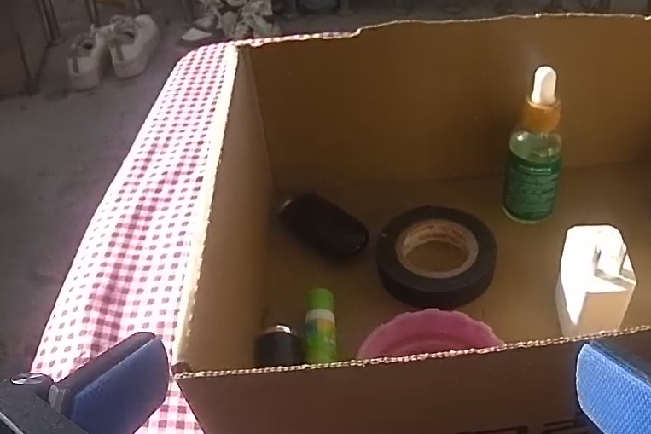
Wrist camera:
From the tape roll located at <434, 254> to the cardboard box located at <386, 119> it is eighty-two millimetres.
The camera sees the tape roll located at <434, 254> at a depth of three hundred forty-four millimetres.
In reality, the tall dropper bottle is twenty-nine millimetres wide.
